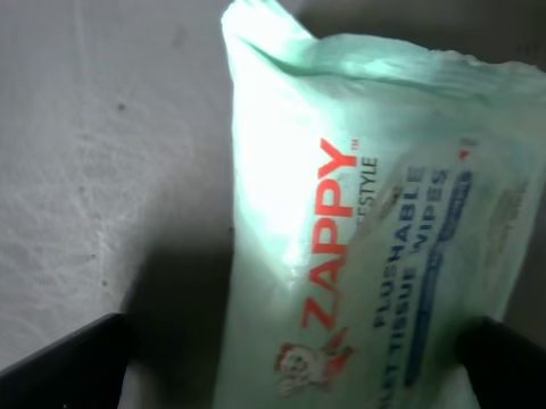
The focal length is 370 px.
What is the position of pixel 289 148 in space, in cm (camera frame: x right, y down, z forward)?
(0.3, -1.0, 6.8)

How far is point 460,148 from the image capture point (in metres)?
0.070

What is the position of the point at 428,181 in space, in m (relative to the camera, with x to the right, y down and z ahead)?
(0.030, -0.004, 0.069)

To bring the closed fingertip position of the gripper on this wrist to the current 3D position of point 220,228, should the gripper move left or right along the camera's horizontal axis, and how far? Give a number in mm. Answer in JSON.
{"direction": "left", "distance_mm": 18}

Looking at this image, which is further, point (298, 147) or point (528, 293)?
point (528, 293)

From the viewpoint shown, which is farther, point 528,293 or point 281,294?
point 528,293

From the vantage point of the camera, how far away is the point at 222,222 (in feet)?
0.314

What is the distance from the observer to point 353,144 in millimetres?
67

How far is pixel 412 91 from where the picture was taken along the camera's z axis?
2.77 inches

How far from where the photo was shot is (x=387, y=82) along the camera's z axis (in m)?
0.071

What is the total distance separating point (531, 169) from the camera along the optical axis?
0.255 feet

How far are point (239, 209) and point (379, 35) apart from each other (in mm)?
56

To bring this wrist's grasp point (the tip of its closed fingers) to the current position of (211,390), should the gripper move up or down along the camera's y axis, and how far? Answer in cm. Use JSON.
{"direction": "down", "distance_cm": 1.8}

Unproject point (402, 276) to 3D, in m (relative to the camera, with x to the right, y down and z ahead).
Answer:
(0.026, 0.015, 0.073)

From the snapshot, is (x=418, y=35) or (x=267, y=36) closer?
(x=267, y=36)

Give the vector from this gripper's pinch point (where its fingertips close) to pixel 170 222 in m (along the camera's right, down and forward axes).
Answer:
(-0.030, -0.029, 0.000)

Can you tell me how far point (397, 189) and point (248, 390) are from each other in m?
0.052

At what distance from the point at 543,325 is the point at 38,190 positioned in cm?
14.5

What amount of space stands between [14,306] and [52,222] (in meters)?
0.025

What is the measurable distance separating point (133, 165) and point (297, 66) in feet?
0.157

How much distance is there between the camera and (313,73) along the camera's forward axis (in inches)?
2.72

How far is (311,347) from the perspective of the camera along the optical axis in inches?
2.87

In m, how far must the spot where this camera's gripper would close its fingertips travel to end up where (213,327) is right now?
0.021

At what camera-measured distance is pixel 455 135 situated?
0.231 feet
